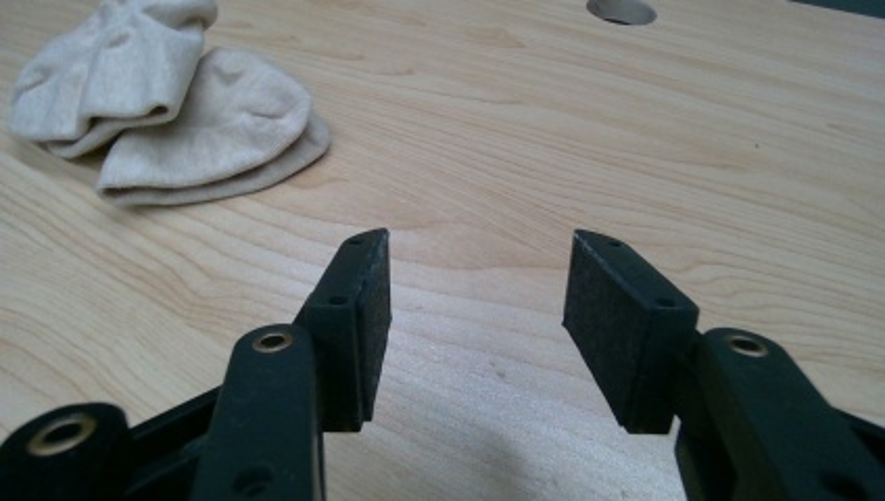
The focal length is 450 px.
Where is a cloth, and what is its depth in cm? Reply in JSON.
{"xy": [245, 138], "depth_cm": 18.8}
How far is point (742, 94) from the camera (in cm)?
25.1
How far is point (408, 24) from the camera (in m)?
0.294
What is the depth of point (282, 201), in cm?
18.7
